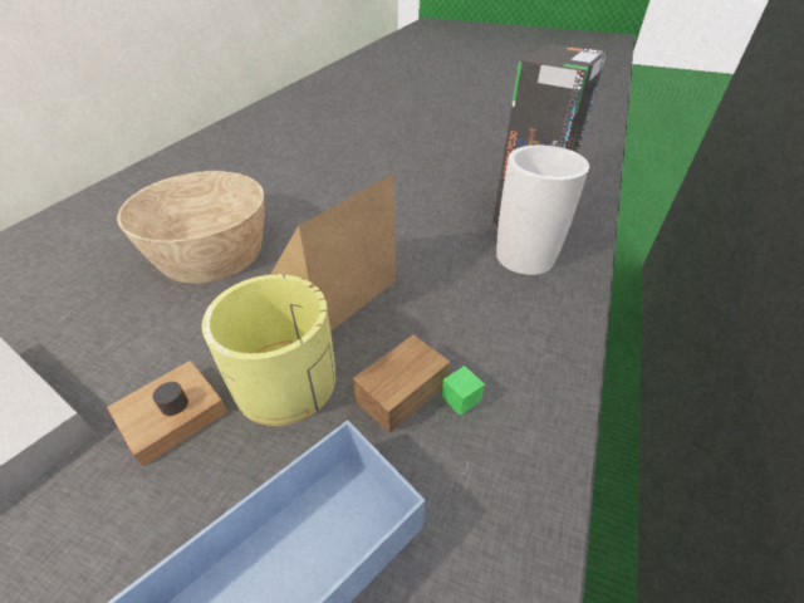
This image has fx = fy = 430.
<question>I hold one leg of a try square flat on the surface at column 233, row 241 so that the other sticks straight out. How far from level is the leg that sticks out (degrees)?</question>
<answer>12°</answer>
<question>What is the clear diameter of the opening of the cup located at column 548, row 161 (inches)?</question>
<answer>2.4 in</answer>
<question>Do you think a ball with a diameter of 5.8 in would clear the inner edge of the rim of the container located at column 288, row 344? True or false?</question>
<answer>False</answer>
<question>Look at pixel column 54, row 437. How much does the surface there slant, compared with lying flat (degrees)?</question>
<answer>89°</answer>
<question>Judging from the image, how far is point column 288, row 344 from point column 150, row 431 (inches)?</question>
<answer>4.5 in</answer>
